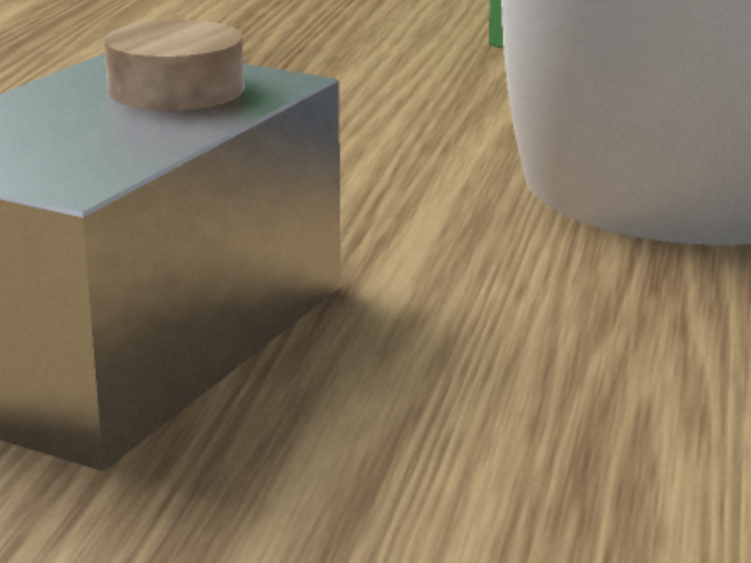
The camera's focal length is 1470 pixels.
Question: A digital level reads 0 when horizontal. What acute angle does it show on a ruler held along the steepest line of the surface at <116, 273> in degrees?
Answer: 90°

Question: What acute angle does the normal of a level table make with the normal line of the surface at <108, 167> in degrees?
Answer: 0°

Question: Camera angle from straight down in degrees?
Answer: 65°

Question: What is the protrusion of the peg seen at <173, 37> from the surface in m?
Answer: 0.01m

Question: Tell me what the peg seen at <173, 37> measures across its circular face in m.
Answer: 0.02m

